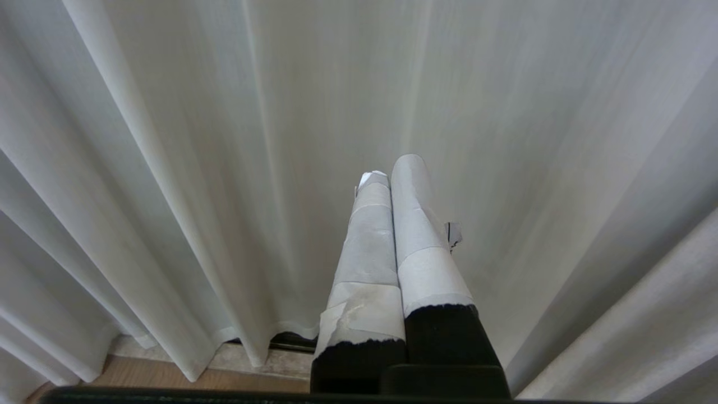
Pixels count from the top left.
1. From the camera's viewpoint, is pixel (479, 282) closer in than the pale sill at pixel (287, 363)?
Yes
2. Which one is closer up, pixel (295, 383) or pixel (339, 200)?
Pixel (339, 200)
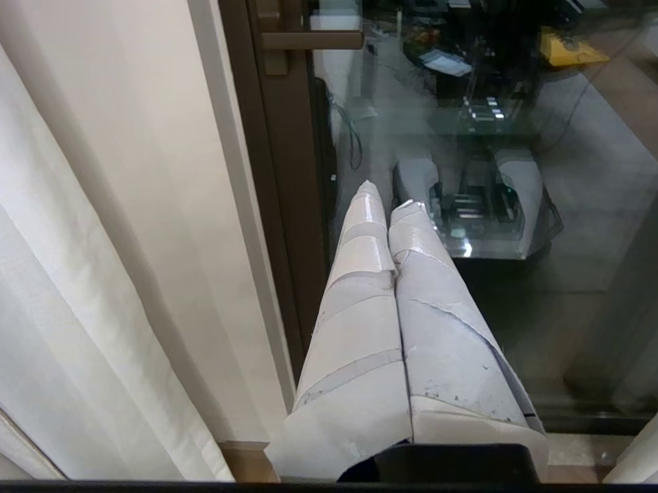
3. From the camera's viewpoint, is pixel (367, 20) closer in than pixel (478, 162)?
Yes
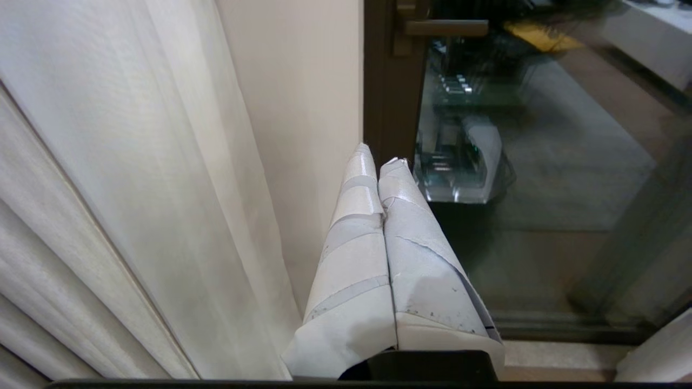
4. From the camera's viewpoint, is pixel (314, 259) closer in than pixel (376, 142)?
No
